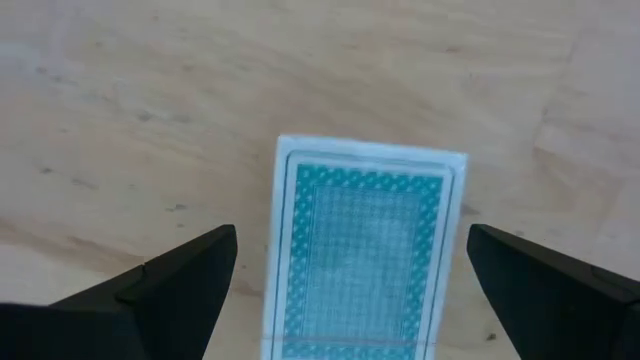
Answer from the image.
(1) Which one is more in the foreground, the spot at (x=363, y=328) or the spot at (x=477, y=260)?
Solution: the spot at (x=477, y=260)
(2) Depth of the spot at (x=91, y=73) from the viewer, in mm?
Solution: 118 mm
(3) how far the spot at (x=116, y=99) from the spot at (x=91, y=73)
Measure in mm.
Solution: 12 mm
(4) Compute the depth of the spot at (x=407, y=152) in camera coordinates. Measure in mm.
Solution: 118 mm
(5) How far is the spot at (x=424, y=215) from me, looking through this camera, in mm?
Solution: 121 mm
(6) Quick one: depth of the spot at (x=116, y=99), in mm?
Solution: 120 mm
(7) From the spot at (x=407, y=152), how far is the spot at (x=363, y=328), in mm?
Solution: 74 mm
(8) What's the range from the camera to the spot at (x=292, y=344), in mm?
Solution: 131 mm
